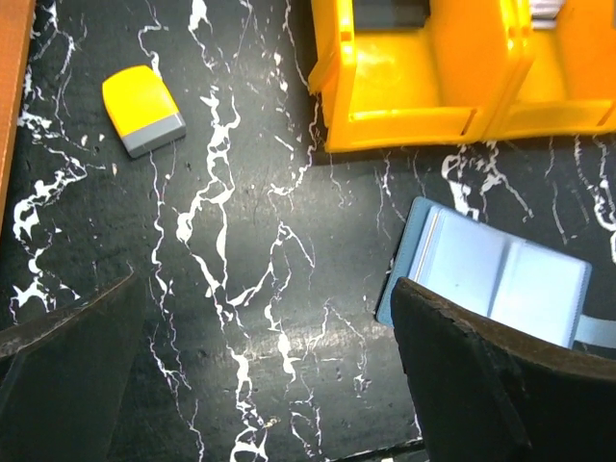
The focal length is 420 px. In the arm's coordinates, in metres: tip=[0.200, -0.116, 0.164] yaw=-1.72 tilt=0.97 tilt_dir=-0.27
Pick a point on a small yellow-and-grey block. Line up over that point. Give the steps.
Small yellow-and-grey block: at (141, 108)
Going straight down, the gripper lands at: (230, 277)
Error right in the image ≈ -0.062 m
Error up in the image ≈ 0.112 m
Image right, in the arm's axes = (cos(yaw), sin(yaw)) = (cos(-1.72), sin(-1.72)) = (-0.149, -0.989)
Image up, in the arm's axes = (-sin(yaw), cos(yaw)) = (0.989, -0.149)
Move = error right * image right + error up * image up = -0.062 * (-0.149, -0.989) + 0.112 * (0.989, -0.149) = (0.120, 0.045) m
Target = tip + move = (0.200, -0.116) + (0.120, 0.045) = (0.320, -0.071) m
Length of the move = sqrt(0.120^2 + 0.045^2) = 0.128 m
Lined up before the move (within 0.02 m)? 0.128 >= 0.02, so no
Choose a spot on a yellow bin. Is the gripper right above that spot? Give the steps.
Yellow bin: at (410, 84)
Going straight down, the gripper lands at: (230, 277)
Error right in the image ≈ 0.142 m
Error up in the image ≈ 0.155 m
Image right, in the arm's axes = (cos(yaw), sin(yaw)) = (cos(-1.72), sin(-1.72)) = (-0.149, -0.989)
Image up, in the arm's axes = (-sin(yaw), cos(yaw)) = (0.989, -0.149)
Move = error right * image right + error up * image up = 0.142 * (-0.149, -0.989) + 0.155 * (0.989, -0.149) = (0.132, -0.164) m
Target = tip + move = (0.200, -0.116) + (0.132, -0.164) = (0.332, -0.280) m
Length of the move = sqrt(0.132^2 + (-0.164)^2) = 0.211 m
Lined up (within 0.02 m)? 0.211 >= 0.02, so no
